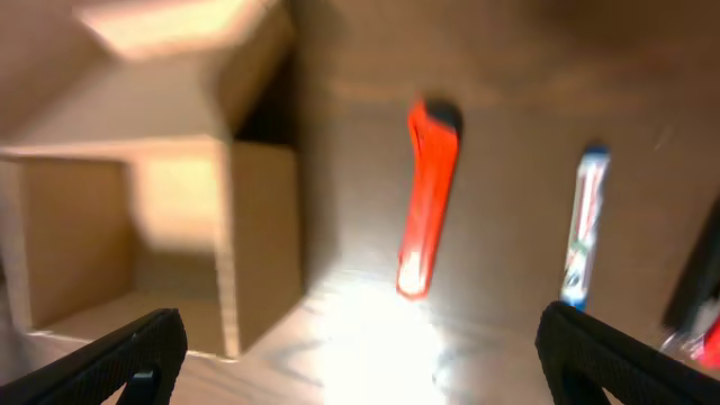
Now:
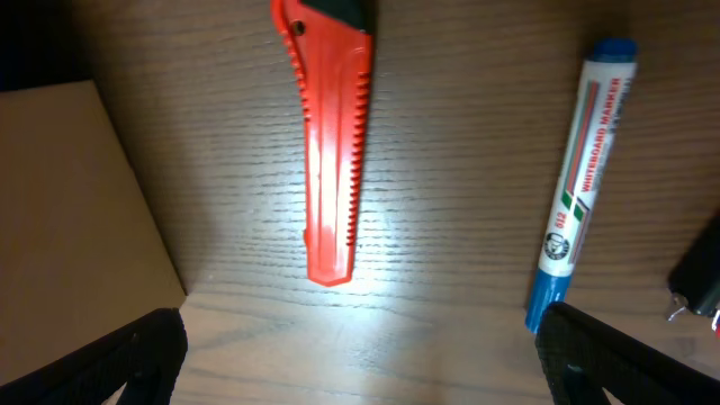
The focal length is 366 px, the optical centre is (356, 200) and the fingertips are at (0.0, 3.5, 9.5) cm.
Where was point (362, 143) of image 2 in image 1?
[446, 200]
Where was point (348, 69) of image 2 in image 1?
[444, 156]
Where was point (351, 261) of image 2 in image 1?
[429, 281]
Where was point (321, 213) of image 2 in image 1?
[413, 243]
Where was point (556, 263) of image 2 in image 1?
[571, 291]
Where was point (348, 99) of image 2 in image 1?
[442, 173]
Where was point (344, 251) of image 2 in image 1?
[425, 272]
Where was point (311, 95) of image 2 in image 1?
[421, 169]
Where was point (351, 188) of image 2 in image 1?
[435, 229]
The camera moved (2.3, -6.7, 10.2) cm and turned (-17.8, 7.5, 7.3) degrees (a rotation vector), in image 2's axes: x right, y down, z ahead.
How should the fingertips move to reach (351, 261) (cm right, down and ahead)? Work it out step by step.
Same point in image 1: (429, 281)
Lens distortion: small
With the camera's turn undone = (429, 281) rotated by (17.8, -7.5, -7.3) degrees = (381, 159)
Disparity in y = 159 - 261 = -102 px
Pixels from centre = 159 - 200 = -41 px
Depth = (focal length * move down - pixels from centre * move ahead) / disparity = (366 * (-6.7) - (-41) * 10.2) / (-102) = (-2452.2 - (-418.2)) / (-102) = -2034 / (-102) = 19.9 cm
Right of the camera = (x - centre x) * depth / focal length = (351 - 356) * 19.9 / 366 = -0.3 cm
Down from the camera = (y - centre y) * depth / focal length = (261 - 200) * 19.9 / 366 = 3.3 cm
Offset = (right, down, depth) - fingertips = (-0.3, 3.3, 19.9) - (0.0, 3.5, 9.5) = (-0.3, -0.2, 10.4) cm
Between the fingers? no
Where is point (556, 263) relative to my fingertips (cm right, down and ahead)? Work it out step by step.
Same point in image 1: (571, 291)
Lens distortion: small
With the camera's turn undone = (571, 291) rotated by (17.8, -7.5, -7.3) degrees = (510, 151)
Disparity in y = 151 - 263 = -112 px
Pixels from centre = 151 - 200 = -49 px
Depth = (focal length * move down - pixels from centre * move ahead) / disparity = (366 * (-6.7) - (-49) * 10.2) / (-112) = (-2452.2 - (-499.8)) / (-112) = -1952.4 / (-112) = 17.4 cm
Right of the camera = (x - centre x) * depth / focal length = (556 - 356) * 17.4 / 366 = 9.5 cm
Down from the camera = (y - centre y) * depth / focal length = (263 - 200) * 17.4 / 366 = 3.0 cm
Offset = (right, down, depth) - fingertips = (9.5, 3.0, 17.4) - (0.0, 3.5, 9.5) = (9.5, -0.5, 7.9) cm
Between the fingers? no
